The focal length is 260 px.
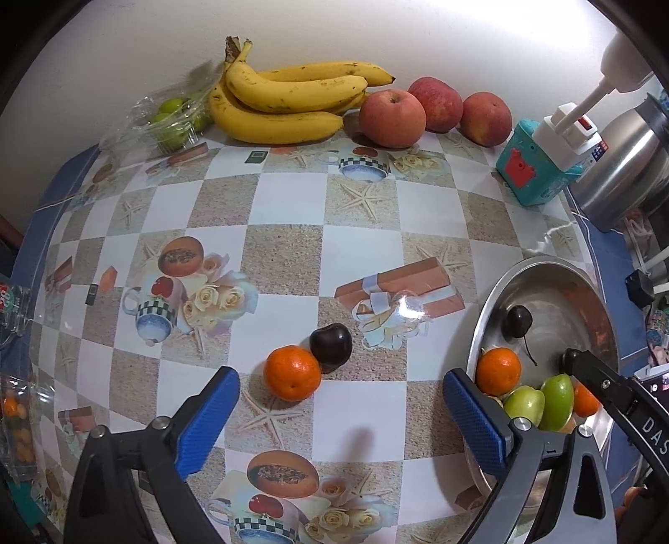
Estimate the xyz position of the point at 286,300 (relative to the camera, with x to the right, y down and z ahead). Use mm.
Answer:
(-39, 4, 188)

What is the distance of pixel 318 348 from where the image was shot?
0.16m

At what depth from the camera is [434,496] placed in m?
0.14

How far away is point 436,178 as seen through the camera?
0.758ft

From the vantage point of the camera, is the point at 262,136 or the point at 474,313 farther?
the point at 262,136

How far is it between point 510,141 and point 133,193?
447mm

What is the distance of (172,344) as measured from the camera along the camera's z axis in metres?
0.17

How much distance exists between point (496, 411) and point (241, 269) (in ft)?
0.63

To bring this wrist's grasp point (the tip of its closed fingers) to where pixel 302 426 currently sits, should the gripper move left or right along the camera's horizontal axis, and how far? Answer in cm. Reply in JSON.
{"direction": "left", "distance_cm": 2.5}

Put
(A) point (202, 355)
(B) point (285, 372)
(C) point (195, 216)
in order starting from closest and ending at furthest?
(B) point (285, 372) < (A) point (202, 355) < (C) point (195, 216)

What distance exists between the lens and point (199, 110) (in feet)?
0.70

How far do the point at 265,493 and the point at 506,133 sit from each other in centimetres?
45.3

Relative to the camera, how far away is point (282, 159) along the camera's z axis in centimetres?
23.2

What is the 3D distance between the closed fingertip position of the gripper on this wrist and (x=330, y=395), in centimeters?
5.2

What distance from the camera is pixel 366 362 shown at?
0.18 m

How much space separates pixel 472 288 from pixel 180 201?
28.9 centimetres

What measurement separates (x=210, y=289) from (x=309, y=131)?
0.597ft

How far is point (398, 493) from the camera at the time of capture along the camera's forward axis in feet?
0.47

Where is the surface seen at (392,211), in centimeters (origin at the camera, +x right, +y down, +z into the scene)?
(4.7, -7.3, 21.4)

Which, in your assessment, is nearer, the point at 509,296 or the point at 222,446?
the point at 222,446

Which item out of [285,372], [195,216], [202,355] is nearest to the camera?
[285,372]

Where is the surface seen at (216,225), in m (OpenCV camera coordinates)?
(-0.110, -0.062, 0.206)

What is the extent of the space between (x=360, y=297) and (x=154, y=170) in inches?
11.70

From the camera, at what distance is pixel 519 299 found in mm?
187

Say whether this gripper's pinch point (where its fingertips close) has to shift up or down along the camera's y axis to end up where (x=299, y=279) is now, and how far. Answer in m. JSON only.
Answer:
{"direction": "up", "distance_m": 0.046}

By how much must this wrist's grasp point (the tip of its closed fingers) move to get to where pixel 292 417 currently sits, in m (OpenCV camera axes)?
(-0.032, 0.051, 0.032)

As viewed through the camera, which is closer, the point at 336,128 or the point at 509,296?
the point at 509,296
